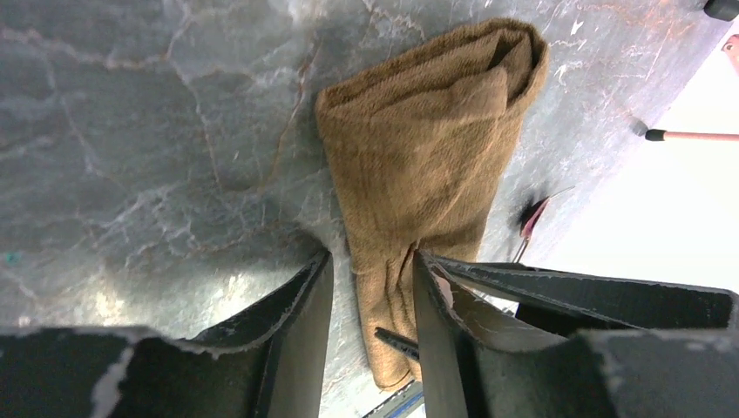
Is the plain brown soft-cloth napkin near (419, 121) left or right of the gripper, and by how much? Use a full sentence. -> To line the gripper up with the plain brown soft-cloth napkin near (419, 121), it needs to move 14 mm right.
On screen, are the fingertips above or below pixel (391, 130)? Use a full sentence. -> In the image, the fingertips are below pixel (391, 130).
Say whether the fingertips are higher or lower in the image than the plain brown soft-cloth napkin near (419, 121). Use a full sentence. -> The fingertips are lower in the image.
